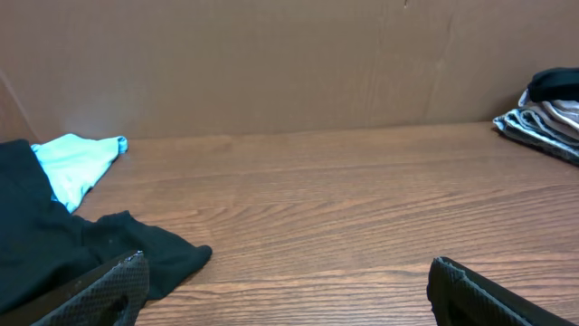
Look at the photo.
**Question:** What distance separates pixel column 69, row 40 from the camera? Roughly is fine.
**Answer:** In camera coordinates, pixel column 69, row 40 has a depth of 0.49 meters.

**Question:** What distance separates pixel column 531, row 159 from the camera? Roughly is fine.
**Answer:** In camera coordinates, pixel column 531, row 159 has a depth of 0.51 meters.

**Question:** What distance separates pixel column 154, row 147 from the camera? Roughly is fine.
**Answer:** In camera coordinates, pixel column 154, row 147 has a depth of 0.56 meters.

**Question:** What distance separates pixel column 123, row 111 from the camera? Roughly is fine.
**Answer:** In camera coordinates, pixel column 123, row 111 has a depth of 0.57 meters.

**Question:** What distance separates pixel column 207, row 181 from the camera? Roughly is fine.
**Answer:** In camera coordinates, pixel column 207, row 181 has a depth of 0.46 meters.

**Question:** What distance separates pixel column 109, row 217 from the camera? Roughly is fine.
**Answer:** In camera coordinates, pixel column 109, row 217 has a depth of 0.35 meters.

